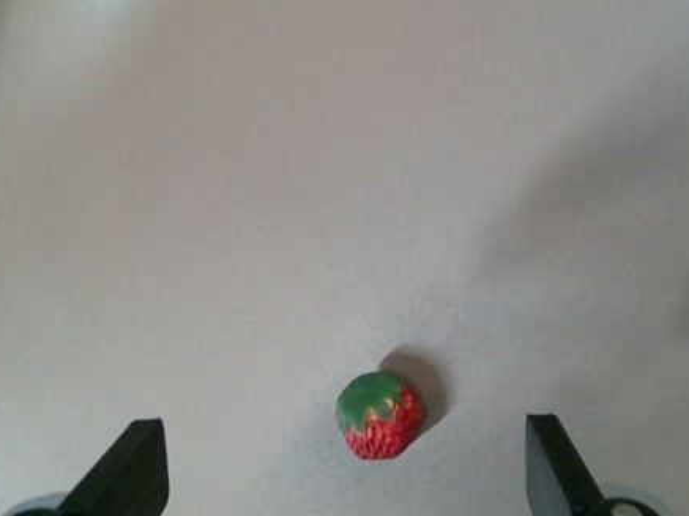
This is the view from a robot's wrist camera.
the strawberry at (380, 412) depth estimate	23 cm
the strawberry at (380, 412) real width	3 cm
